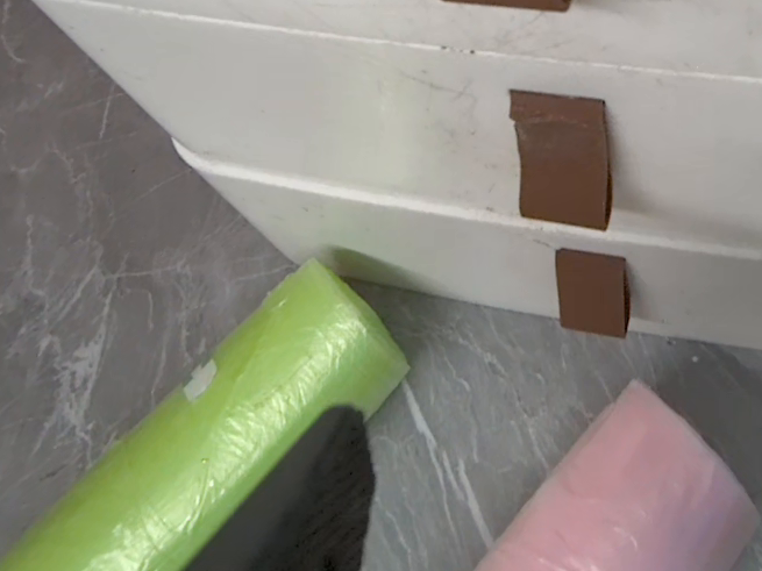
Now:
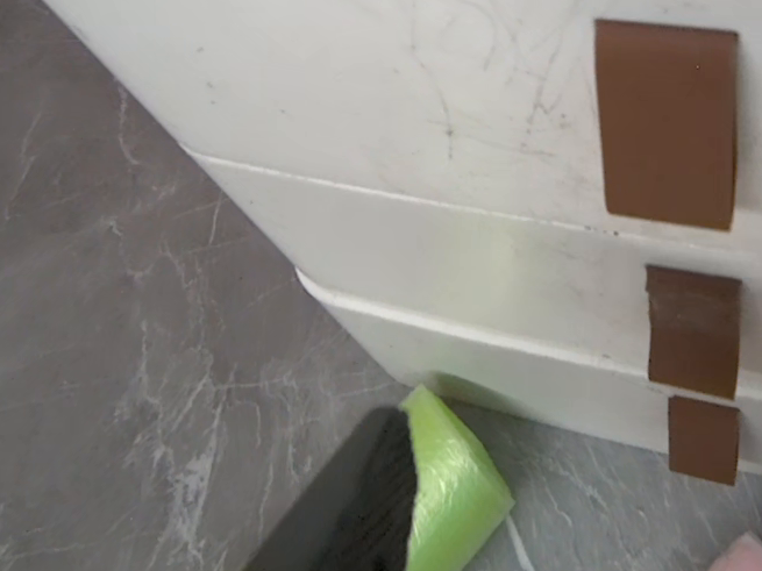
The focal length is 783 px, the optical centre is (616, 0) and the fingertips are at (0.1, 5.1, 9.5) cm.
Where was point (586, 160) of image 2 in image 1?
out of view
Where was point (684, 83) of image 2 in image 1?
out of view
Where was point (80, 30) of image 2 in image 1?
out of view
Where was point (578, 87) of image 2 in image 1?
out of view
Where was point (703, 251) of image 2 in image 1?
[561, 67]
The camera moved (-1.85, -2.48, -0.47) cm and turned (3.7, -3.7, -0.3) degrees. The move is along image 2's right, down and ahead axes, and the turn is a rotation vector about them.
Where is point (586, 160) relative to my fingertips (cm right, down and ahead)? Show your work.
Same point in image 1: out of view, so can't triangulate
Estimated depth ≈ 14.0 cm
Right of the camera ≈ -0.5 cm
Down from the camera ≈ 2.7 cm
Offset = (right, down, depth) − fingertips = (-0.5, 2.7, 14.0) − (0.1, 5.1, 9.5) = (-0.6, -2.4, 4.5) cm
Between the fingers? no
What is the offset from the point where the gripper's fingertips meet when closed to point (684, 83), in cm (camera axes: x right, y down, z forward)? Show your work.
Same point in image 1: out of view, so can't triangulate
Estimated depth ≈ 10.9 cm
Right of the camera = (x − centre x) × depth / focal length = (684 − 616) × 10.9 / 783 = 0.9 cm
Down from the camera = (y − centre y) × depth / focal length = (83 − 0) × 10.9 / 783 = 1.2 cm
Offset = (right, down, depth) − fingertips = (0.9, 1.2, 10.9) − (0.1, 5.1, 9.5) = (0.8, -3.9, 1.4) cm
Between the fingers? no
